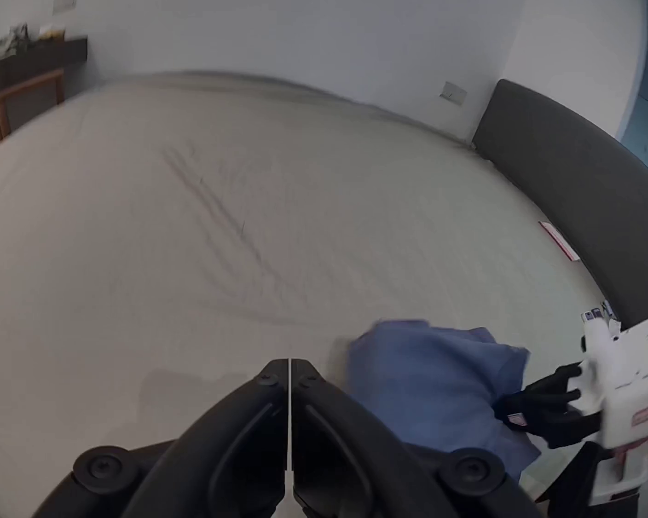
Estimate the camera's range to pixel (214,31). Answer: 808 mm
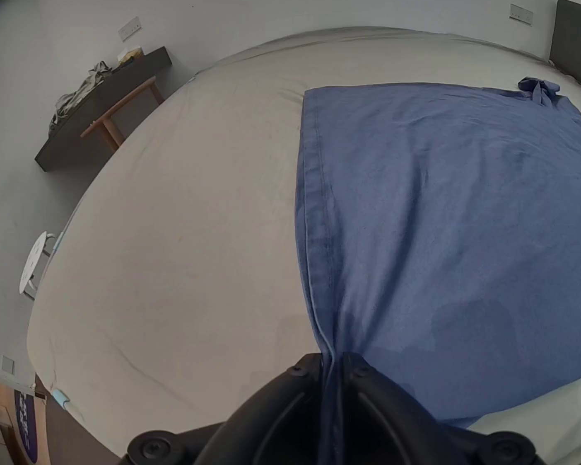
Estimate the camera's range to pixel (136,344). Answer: 180 mm
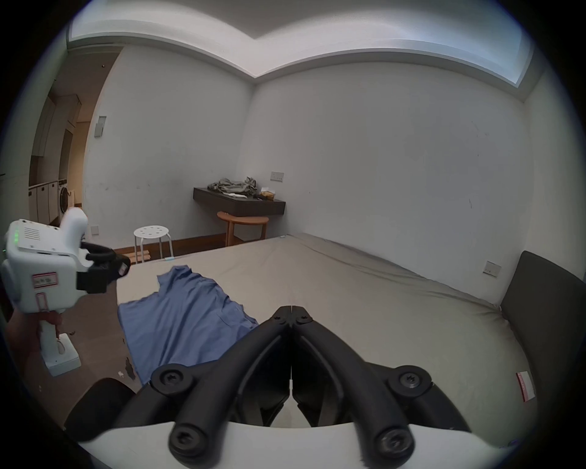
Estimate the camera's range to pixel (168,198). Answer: 1590 mm
